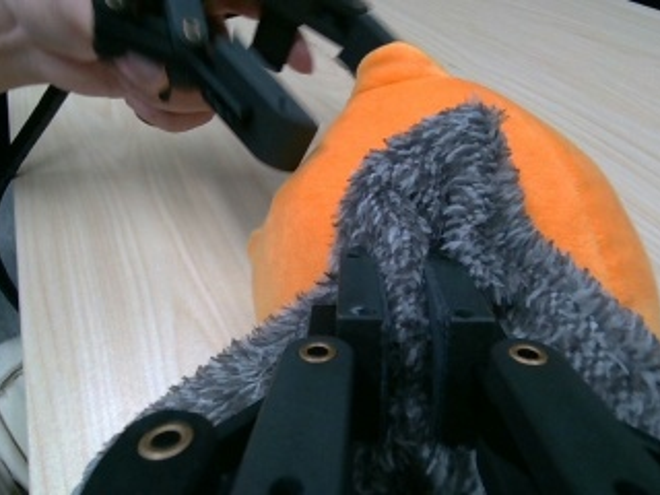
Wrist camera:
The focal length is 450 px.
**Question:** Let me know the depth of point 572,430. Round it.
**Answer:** Close to 0.05 metres.

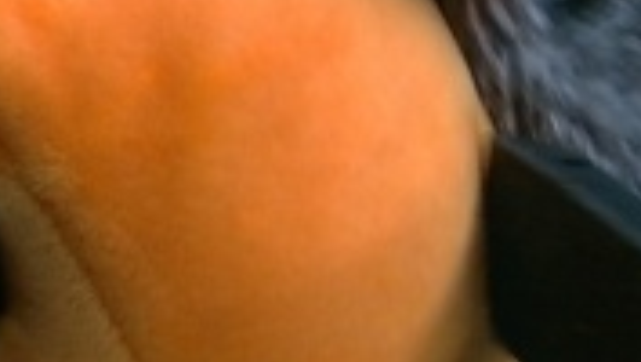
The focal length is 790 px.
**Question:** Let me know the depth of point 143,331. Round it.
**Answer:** Close to 0.08 metres.

